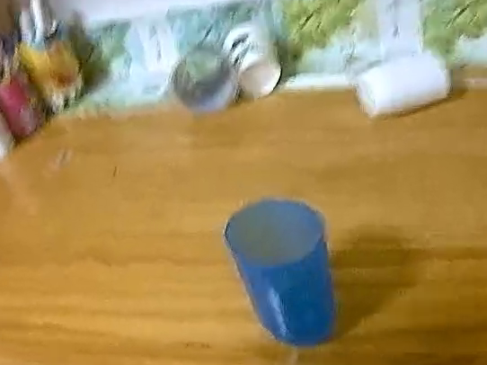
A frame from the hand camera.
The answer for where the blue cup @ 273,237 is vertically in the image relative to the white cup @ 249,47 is down.
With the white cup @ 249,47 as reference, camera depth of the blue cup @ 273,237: closer.
